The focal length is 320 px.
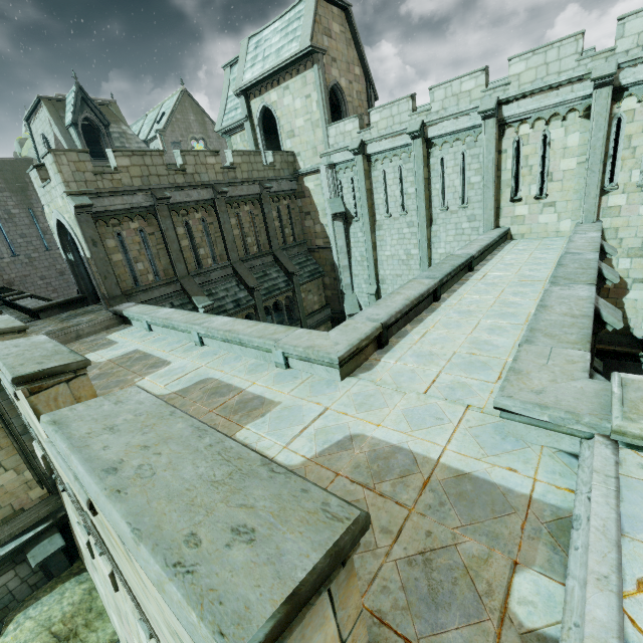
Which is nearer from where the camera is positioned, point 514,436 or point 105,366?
point 514,436

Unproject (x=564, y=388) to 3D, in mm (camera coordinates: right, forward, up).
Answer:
(2829, 3748, -779)

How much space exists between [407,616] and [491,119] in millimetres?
16789

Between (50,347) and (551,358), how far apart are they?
6778 millimetres

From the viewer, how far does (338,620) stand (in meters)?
1.38

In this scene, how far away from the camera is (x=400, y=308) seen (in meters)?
7.13

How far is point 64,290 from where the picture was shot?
29172 mm

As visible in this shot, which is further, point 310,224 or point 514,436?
point 310,224

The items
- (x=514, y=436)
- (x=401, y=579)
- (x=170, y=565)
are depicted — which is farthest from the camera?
(x=514, y=436)

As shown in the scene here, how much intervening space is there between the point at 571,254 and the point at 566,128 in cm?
734

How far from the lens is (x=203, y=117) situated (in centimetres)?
5028

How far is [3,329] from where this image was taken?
588 centimetres

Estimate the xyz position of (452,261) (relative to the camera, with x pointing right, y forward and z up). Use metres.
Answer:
(4.24, 10.41, 1.93)

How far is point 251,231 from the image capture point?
1914 centimetres

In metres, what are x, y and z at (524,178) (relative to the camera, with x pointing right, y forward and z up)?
(8.88, 14.04, 6.25)

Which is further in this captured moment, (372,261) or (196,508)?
(372,261)

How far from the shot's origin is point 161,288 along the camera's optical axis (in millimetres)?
15422

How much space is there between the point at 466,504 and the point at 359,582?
1290 mm

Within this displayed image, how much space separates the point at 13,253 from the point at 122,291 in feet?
83.4

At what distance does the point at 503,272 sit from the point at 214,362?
362 inches

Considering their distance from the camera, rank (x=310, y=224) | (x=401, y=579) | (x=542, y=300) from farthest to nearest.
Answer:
(x=310, y=224), (x=542, y=300), (x=401, y=579)

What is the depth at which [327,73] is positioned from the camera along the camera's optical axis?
61.3ft

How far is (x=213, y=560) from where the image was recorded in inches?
45.6
